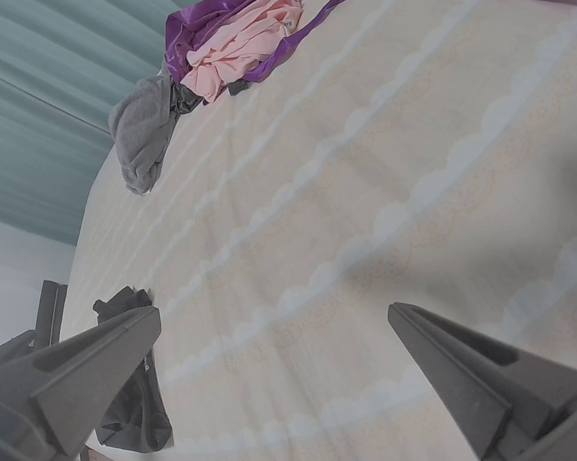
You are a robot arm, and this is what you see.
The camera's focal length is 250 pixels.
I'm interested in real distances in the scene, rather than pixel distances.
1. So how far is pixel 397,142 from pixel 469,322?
Around 109 millimeters
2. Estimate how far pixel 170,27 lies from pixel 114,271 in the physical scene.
Around 494 millimeters
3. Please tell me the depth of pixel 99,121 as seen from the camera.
Around 1337 millimeters
